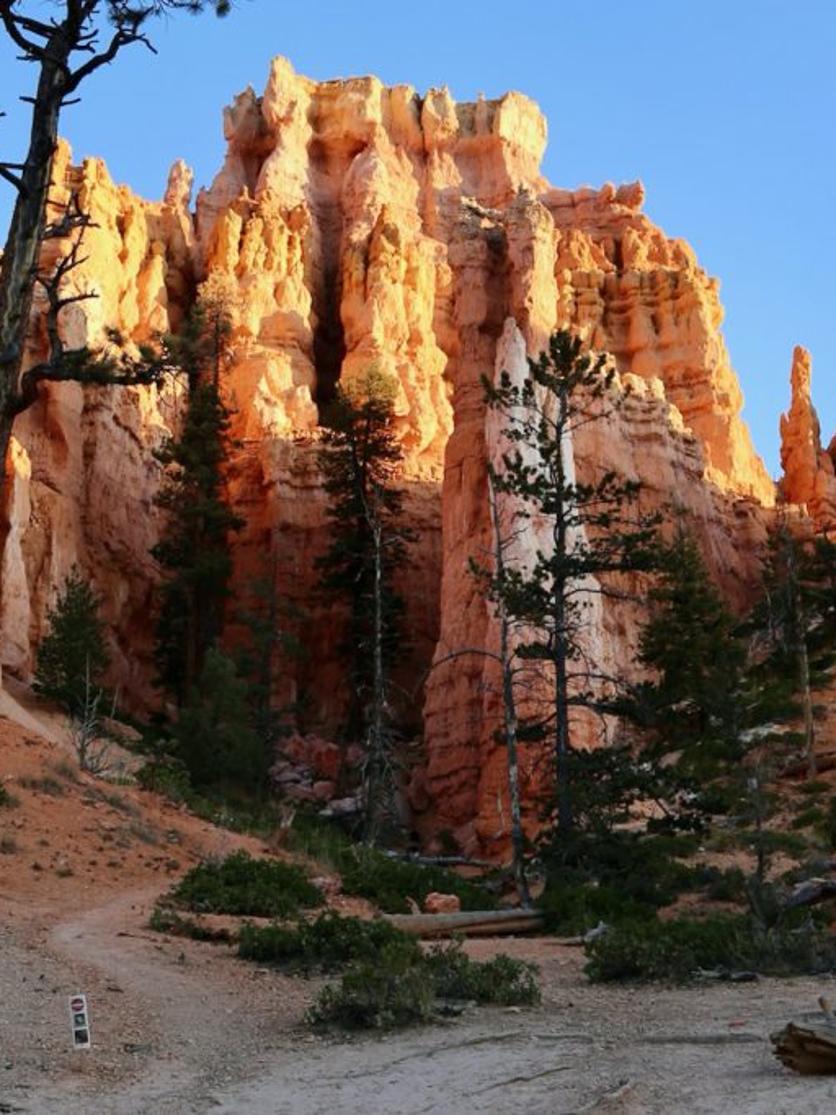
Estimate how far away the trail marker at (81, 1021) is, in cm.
715.6
